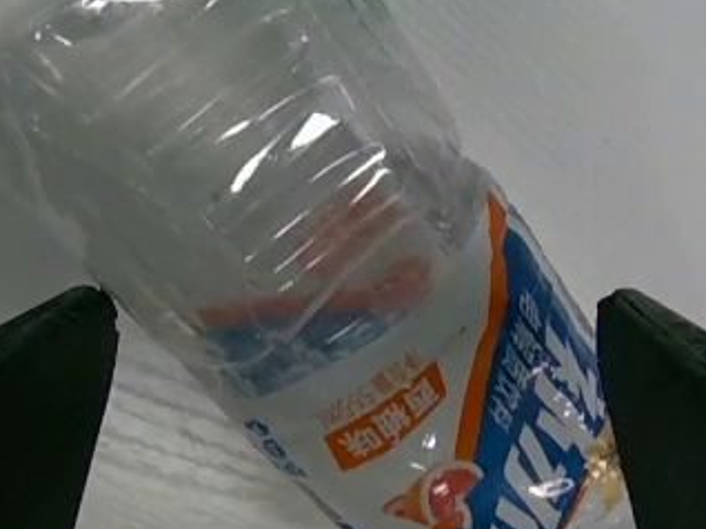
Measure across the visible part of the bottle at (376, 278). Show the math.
Physical size ≈ 6.3 cm
Opposite edges: (221, 405), (493, 184)
Size in pixels = √((493 - 221)² + (405 - 184)²) = 350 px
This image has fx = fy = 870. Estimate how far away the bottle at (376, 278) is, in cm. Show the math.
Distance = focal length · physical size / size in pixels = 870 · 6.3 / 350 = 15.7 cm
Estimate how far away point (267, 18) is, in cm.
18.0
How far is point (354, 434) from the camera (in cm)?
14.5
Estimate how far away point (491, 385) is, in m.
0.15
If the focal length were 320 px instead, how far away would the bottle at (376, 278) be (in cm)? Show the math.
Distance = focal length · physical size / size in pixels = 320 · 6.3 / 350 = 5.8 cm
